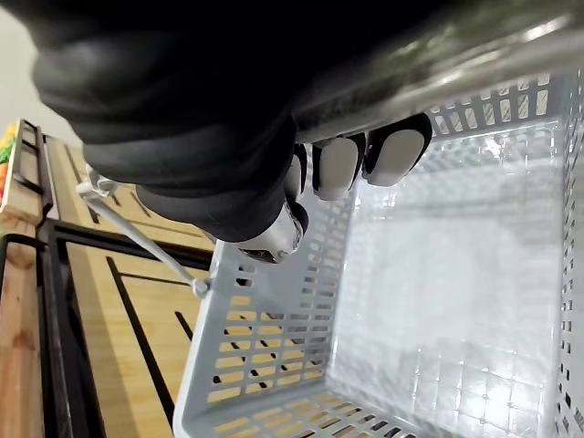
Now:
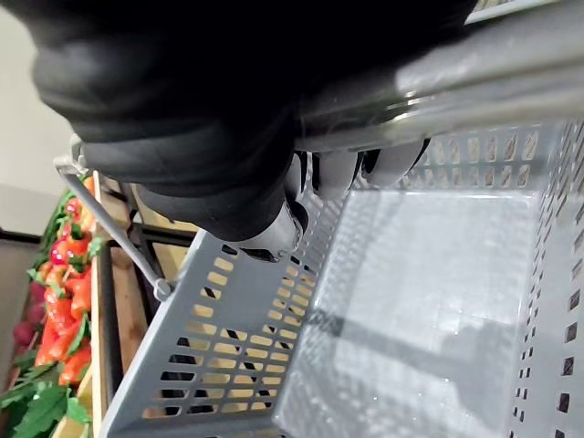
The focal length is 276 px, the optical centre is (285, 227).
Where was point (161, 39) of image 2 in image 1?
on the gripper
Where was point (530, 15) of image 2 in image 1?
out of view
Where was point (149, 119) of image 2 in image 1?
on the gripper
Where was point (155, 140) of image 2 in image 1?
on the gripper
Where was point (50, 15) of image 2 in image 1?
on the gripper
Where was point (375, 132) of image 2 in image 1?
on the gripper
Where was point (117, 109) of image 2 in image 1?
on the gripper
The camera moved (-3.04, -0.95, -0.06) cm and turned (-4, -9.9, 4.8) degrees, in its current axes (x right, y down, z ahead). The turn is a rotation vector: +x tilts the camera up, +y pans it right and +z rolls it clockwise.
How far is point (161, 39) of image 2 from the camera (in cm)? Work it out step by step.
Same point in image 1: it moves with the camera, so can't triangulate
Estimated depth ≈ 4.1 cm
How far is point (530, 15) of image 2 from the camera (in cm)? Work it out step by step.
Same point in image 1: out of view, so can't triangulate
Estimated depth ≈ 4.6 cm
